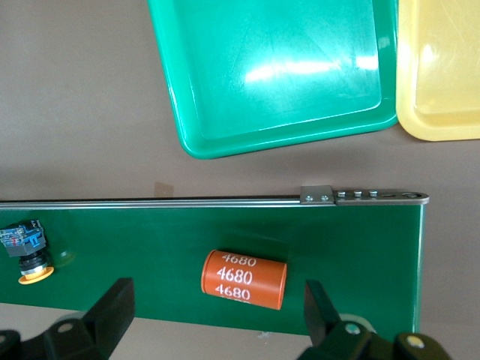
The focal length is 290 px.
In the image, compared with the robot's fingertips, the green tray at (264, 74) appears higher.
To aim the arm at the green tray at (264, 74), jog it 3.8 centimetres to the right and 16.1 centimetres up.
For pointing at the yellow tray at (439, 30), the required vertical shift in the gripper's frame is up.
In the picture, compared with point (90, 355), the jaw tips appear higher.
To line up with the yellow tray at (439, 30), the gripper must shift right.
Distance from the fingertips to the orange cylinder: 13.1 centimetres.
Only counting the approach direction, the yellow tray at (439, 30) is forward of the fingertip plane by 13.6 centimetres.
